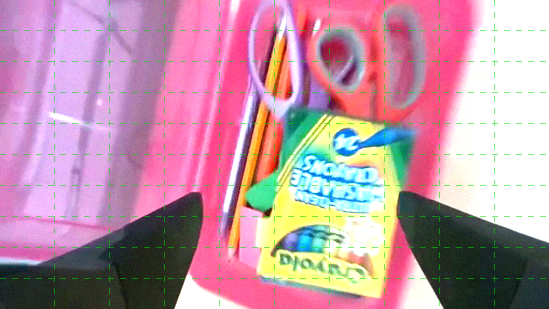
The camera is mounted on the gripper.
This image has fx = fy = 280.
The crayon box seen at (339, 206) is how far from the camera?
0.152 m, roughly.
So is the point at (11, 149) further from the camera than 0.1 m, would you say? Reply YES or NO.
YES.
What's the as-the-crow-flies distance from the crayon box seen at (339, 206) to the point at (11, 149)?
I get 0.243 m.
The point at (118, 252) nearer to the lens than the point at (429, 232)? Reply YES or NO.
YES.
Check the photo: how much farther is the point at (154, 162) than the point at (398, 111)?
0.059 m.
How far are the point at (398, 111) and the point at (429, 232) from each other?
It's about 0.100 m.
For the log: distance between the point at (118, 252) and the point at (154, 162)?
~0.179 m
